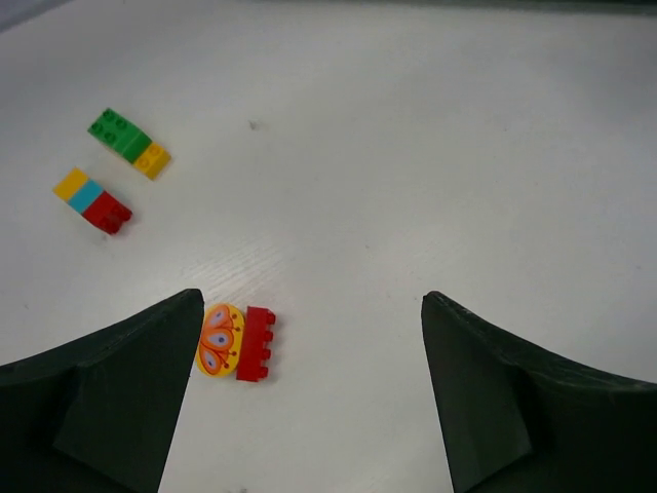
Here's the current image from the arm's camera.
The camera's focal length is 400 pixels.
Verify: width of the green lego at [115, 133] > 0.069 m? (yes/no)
No.

